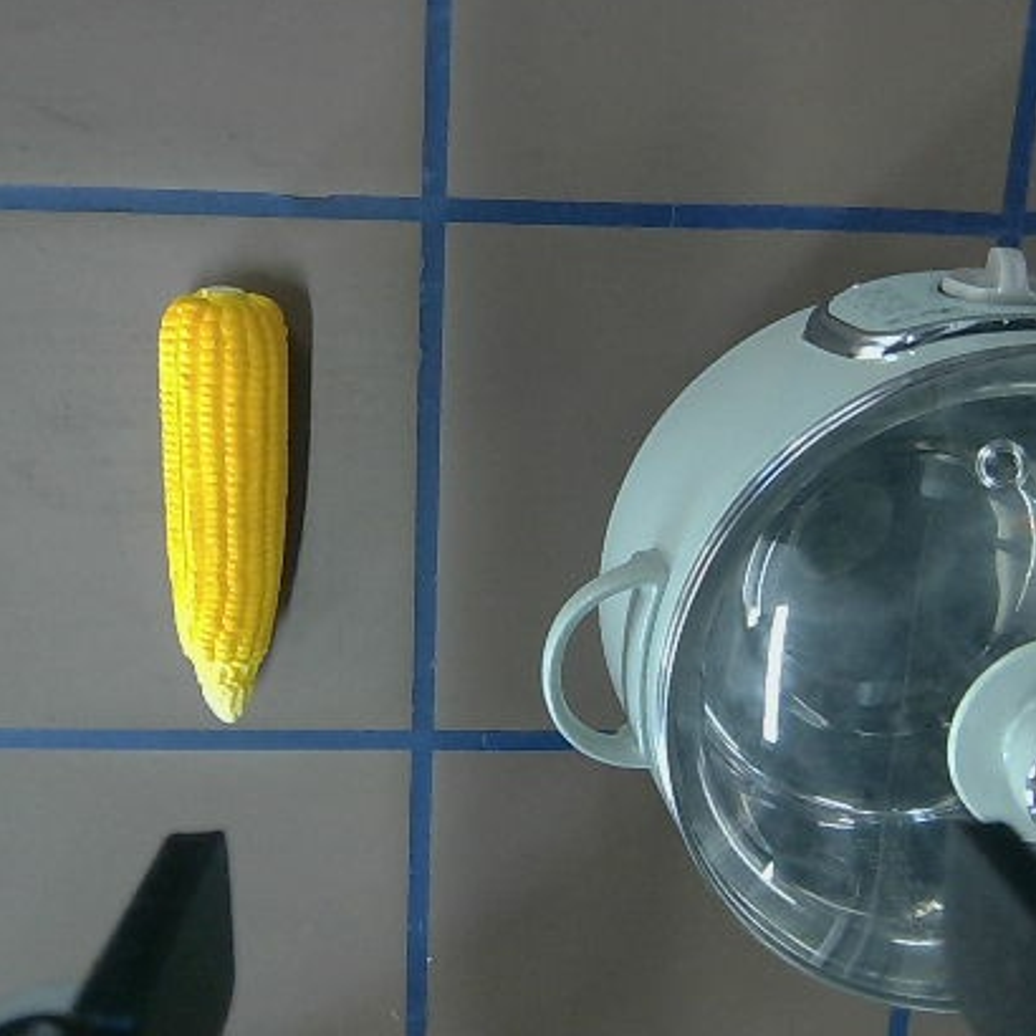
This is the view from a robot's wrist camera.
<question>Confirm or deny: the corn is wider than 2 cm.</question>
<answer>Yes.</answer>
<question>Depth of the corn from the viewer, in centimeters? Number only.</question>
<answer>43.6</answer>
